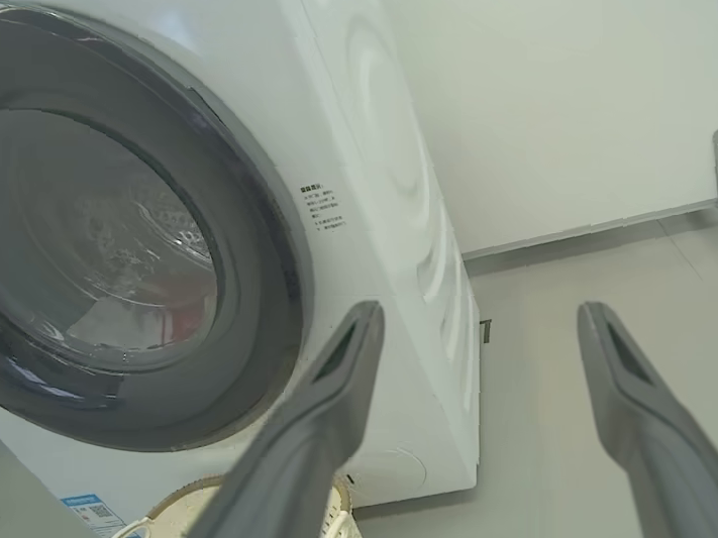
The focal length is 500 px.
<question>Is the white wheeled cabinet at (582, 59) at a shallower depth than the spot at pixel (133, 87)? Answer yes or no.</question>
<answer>No.</answer>
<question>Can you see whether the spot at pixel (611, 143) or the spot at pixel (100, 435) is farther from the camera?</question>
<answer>The spot at pixel (611, 143).</answer>
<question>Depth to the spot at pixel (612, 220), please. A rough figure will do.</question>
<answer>40in.</answer>
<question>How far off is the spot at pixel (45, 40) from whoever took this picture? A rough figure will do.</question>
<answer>16in.</answer>
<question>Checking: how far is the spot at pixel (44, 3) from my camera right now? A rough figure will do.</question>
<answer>17in.</answer>
